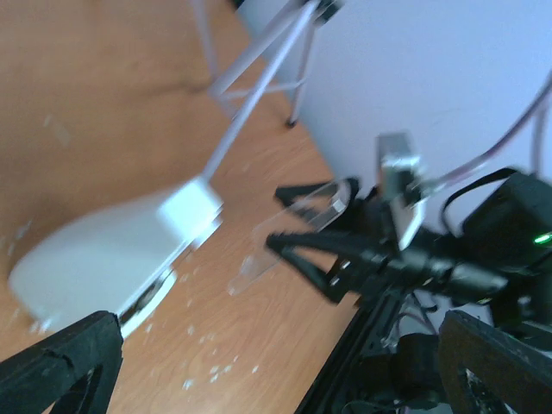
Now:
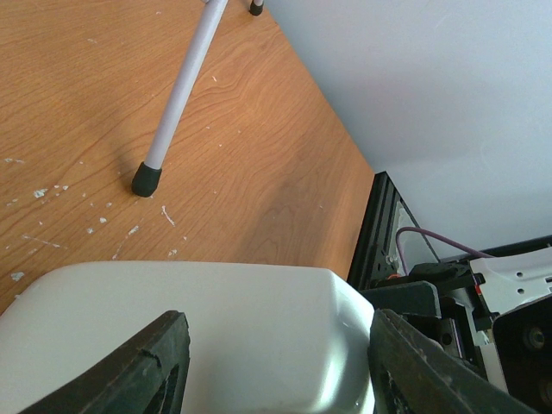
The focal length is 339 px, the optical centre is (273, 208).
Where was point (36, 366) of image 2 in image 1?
[84, 294]
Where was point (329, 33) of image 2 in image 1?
[350, 144]
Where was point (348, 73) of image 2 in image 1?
[364, 176]
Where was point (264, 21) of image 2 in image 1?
[297, 132]
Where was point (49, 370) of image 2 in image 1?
[90, 294]
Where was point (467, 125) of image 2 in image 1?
hidden
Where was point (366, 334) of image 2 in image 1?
moved
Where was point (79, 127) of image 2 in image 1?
[144, 185]
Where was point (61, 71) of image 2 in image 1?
[142, 151]
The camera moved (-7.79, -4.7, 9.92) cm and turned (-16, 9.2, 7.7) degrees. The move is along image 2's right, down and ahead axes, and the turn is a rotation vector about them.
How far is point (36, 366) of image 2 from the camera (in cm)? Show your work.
Same point in image 1: (84, 294)
Lens distortion: small
Without the rotation = (84, 294) rotated by (16, -9.2, -7.7) degrees = (24, 231)
Parallax in y = 231 - 366 = -135 px
Pixels from centre = 231 - 208 = 23 px
Depth = (focal length * move down - pixels from centre * move ahead) / parallax = (339 * (-4.7) - 23 * 9.92) / (-135) = (-1593.3 - 228.16) / (-135) = -1821.46 / (-135) = 13.5 cm
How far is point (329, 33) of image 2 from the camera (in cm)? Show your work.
Same point in image 1: (350, 144)
Lens distortion: small
Without the rotation = (350, 144) rotated by (16, -9.2, -7.7) degrees = (282, 33)
Parallax in x = 282 - 329 = -47 px
Pixels from centre = 282 - 273 = 9 px
Depth = (focal length * move right - pixels from centre * move ahead) / parallax = (339 * (-7.79) - 9 * 9.92) / (-47) = (-2640.81 - 89.28) / (-47) = -2730.09 / (-47) = 58.1 cm
